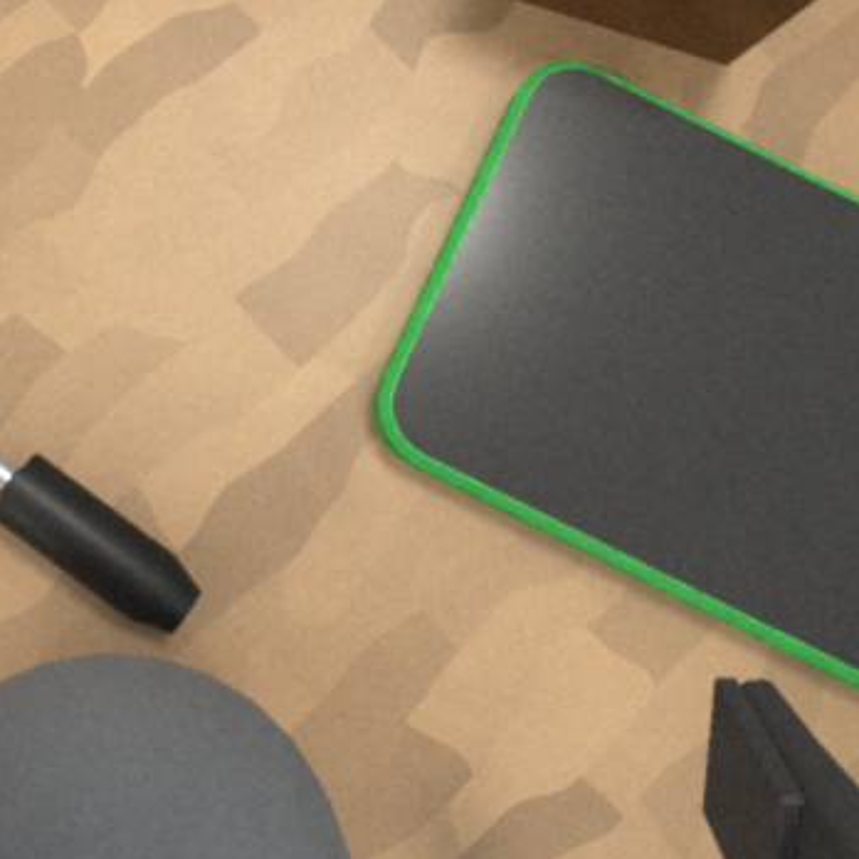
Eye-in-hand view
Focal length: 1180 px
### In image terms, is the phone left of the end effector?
No

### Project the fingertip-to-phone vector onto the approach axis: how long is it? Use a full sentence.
The fingertips would draw level with the phone after a forward move of 7.9 cm.

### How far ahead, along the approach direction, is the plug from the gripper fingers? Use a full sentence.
Moving straight along its axis, the tool tip reaches the level of the plug after 5.6 cm.

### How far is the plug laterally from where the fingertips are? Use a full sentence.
Compared with the fingertips, the plug sits off to the side by 2.5 cm to the left.

